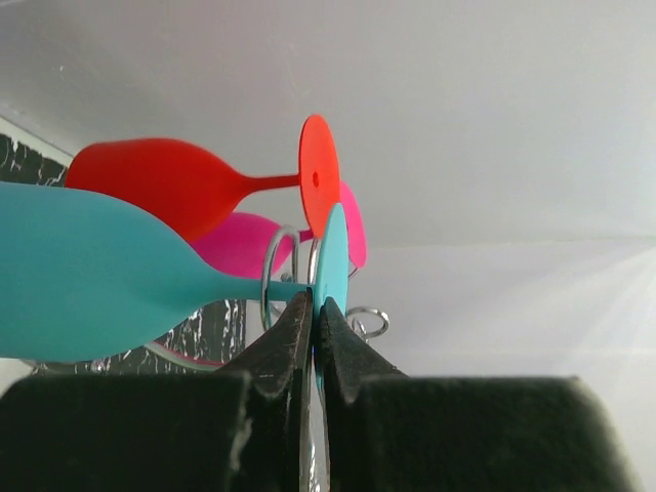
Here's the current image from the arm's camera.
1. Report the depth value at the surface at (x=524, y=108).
roughly 44.9 centimeters
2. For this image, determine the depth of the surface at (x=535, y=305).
roughly 86.9 centimeters
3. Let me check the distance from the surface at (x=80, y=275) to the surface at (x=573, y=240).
roughly 99.9 centimeters
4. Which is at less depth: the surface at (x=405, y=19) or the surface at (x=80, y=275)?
the surface at (x=80, y=275)
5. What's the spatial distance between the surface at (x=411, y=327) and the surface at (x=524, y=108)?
roughly 58.0 centimeters
